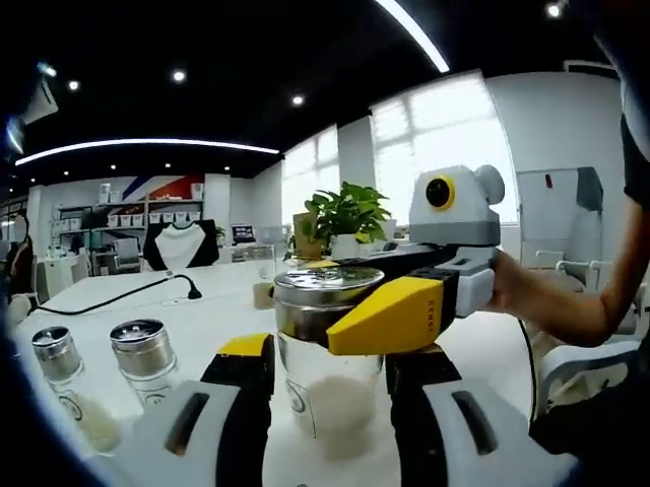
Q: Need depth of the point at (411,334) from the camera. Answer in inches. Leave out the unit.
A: 2.6
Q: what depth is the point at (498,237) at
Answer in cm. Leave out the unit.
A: 13.3
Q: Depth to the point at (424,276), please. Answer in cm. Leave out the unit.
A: 8.5
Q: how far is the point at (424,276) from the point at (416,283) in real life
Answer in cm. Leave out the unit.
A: 1.2
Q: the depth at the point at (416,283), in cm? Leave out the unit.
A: 7.5
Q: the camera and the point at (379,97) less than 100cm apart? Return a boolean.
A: false
